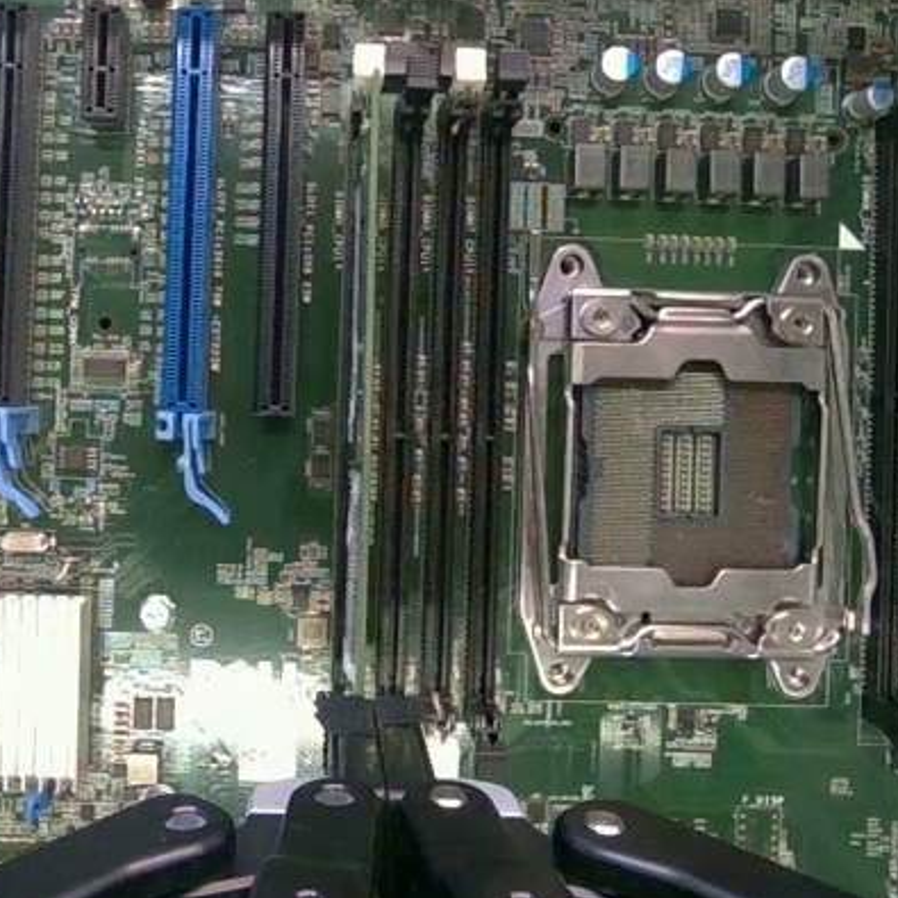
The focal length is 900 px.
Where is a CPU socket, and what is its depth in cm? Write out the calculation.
Location: (696, 524)
Opposite edges: (695, 654), (698, 293)
Apparent size = √((698 − 695)² + (654 − 293)²) = 361 px
Real size ≈ 8.3 cm
Distance = focal length × real size / apparent size = 900 × 8.3 / 361 = 20.7 cm
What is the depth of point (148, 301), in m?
0.206
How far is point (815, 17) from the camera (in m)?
0.210
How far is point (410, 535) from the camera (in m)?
0.205
